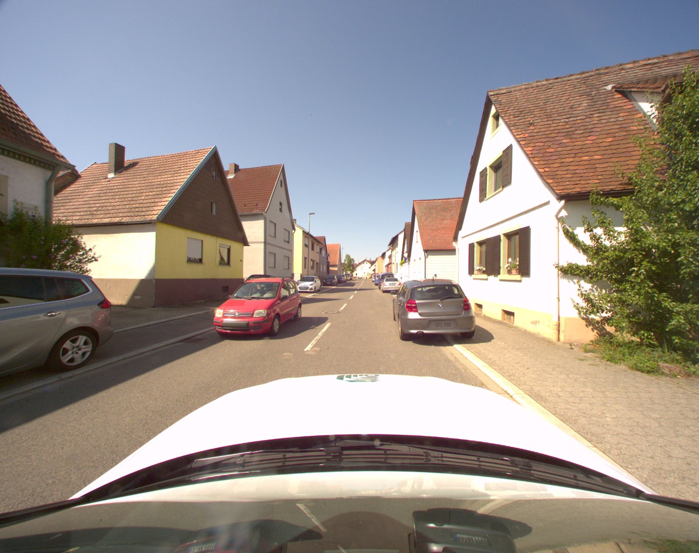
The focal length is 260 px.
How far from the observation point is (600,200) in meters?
4.86

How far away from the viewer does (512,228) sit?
777 centimetres

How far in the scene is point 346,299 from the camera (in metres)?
17.1

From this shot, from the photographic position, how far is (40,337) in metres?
3.86

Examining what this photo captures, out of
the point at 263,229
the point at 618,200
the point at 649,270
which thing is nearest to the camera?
the point at 649,270

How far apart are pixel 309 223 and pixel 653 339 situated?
90.3 ft

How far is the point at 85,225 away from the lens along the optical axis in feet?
38.1

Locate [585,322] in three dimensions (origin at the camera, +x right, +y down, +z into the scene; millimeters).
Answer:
(4888, 989, 5542)

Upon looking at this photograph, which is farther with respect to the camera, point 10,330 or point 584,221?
point 584,221

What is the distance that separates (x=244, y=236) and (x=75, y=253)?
11.0 meters

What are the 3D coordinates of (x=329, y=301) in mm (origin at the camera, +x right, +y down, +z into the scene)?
(-1519, 1607, 16041)

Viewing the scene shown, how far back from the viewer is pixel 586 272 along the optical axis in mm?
5504

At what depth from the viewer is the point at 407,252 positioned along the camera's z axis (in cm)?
2776

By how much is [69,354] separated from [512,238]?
10.8 meters

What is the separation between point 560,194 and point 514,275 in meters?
2.66

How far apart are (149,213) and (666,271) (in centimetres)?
1557

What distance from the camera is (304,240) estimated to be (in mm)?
35100

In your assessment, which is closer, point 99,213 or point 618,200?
point 618,200

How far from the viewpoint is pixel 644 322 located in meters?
4.83

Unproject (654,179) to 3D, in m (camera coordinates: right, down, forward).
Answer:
(5.53, -1.72, 4.82)

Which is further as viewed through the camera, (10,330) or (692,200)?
(692,200)

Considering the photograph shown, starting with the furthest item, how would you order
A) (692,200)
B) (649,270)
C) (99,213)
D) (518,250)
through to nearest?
(99,213) → (518,250) → (649,270) → (692,200)

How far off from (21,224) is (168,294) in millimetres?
5543
